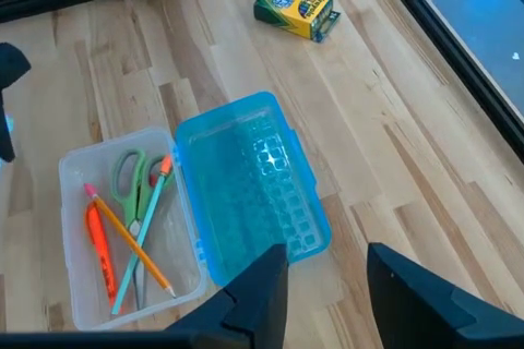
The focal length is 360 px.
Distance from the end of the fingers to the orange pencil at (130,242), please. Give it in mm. 351
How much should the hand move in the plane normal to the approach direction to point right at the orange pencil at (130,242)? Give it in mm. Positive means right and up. (-201, -130)
